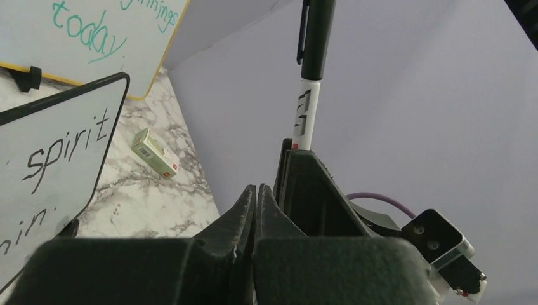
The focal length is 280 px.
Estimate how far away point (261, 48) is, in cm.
86.6
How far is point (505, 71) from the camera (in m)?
0.70
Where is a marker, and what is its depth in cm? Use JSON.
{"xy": [311, 17], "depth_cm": 12.2}
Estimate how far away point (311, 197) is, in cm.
15.5
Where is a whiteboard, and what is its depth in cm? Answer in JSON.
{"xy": [84, 39], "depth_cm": 44.0}
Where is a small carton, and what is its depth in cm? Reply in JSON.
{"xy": [150, 147], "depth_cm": 57.8}
